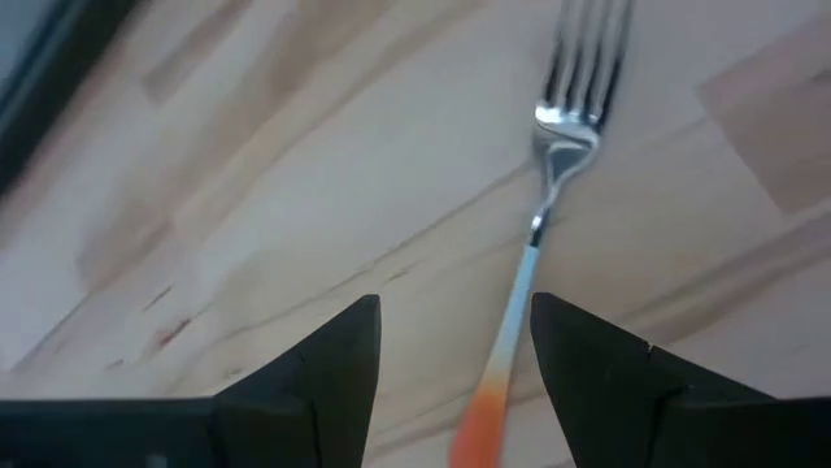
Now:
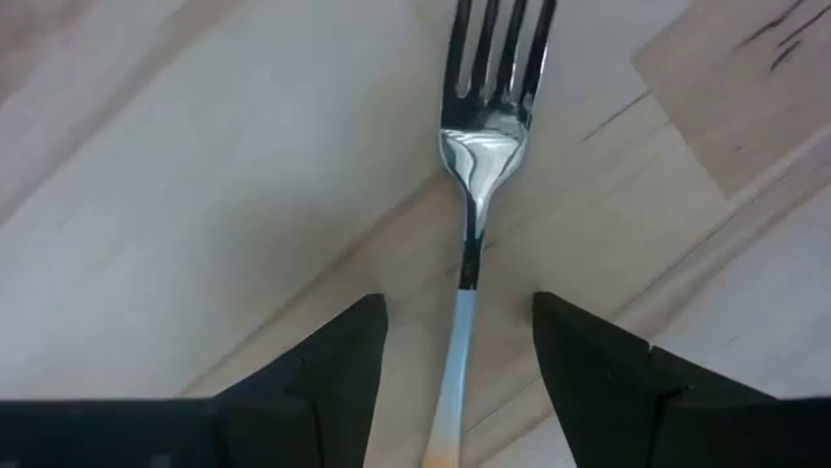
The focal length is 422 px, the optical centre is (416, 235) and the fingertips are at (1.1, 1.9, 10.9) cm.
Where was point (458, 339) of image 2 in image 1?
[520, 286]
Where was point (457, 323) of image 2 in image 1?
[521, 273]
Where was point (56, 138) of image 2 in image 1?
[302, 125]
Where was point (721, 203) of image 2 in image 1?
[778, 219]
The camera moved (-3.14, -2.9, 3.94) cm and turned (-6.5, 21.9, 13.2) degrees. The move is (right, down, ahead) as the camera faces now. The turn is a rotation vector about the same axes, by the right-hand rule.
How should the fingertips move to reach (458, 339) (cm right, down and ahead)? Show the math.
Match in image 1: (520, 286)
Lens distortion: small
Without the rotation = (520, 286) rotated by (6.5, -21.9, -13.2) degrees = (361, 231)
Disparity in y = 231 - 339 = -108 px
Pixels from centre = 231 - 235 = -4 px
Depth = (focal length * move down - pixels from centre * move ahead) / disparity = (422 * (-2.9) - (-4) * 3.94) / (-108) = (-1223.8 - (-15.76)) / (-108) = -1208.04 / (-108) = 11.2 cm
Right of the camera = (x - centre x) * depth / focal length = (458 - 416) * 11.2 / 422 = 1.1 cm
Down from the camera = (y - centre y) * depth / focal length = (339 - 235) * 11.2 / 422 = 2.8 cm
Offset = (right, down, depth) - fingertips = (1.1, 2.8, 11.2) - (1.1, 1.9, 10.9) = (0.0, 0.9, 0.3) cm
Would closing now pinch that exact spot? yes
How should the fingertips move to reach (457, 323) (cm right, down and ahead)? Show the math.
Match in image 1: (521, 273)
Lens distortion: small
Without the rotation = (521, 273) rotated by (6.5, -21.9, -13.2) degrees = (359, 219)
Disparity in y = 219 - 323 = -104 px
Pixels from centre = 219 - 235 = -16 px
Depth = (focal length * move down - pixels from centre * move ahead) / disparity = (422 * (-2.9) - (-16) * 3.94) / (-104) = (-1223.8 - (-63.04)) / (-104) = -1160.76 / (-104) = 11.2 cm
Right of the camera = (x - centre x) * depth / focal length = (457 - 416) * 11.2 / 422 = 1.1 cm
Down from the camera = (y - centre y) * depth / focal length = (323 - 235) * 11.2 / 422 = 2.3 cm
Offset = (right, down, depth) - fingertips = (1.1, 2.3, 11.2) - (1.1, 1.9, 10.9) = (0.0, 0.4, 0.3) cm
Would closing now pinch that exact spot? yes
